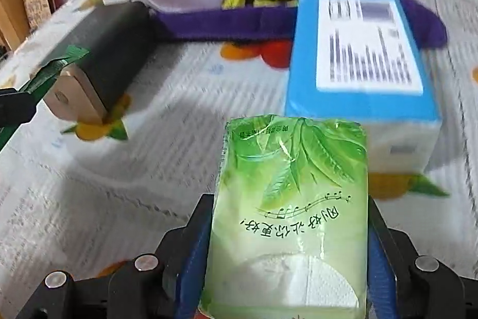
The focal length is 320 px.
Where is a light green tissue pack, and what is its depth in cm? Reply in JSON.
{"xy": [287, 246], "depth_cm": 9.2}
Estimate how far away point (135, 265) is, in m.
0.073
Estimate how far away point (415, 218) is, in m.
0.176
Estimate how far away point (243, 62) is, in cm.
29.3
